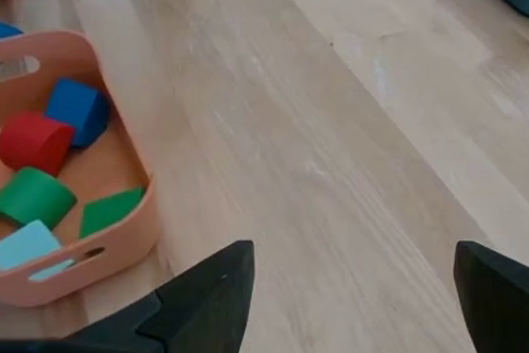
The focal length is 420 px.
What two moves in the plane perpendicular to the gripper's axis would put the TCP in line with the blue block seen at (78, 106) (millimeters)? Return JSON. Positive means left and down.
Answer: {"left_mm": 163, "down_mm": -9}
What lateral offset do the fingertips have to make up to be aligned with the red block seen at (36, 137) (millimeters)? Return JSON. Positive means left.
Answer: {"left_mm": 176}
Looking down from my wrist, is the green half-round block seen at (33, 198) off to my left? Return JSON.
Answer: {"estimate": true}
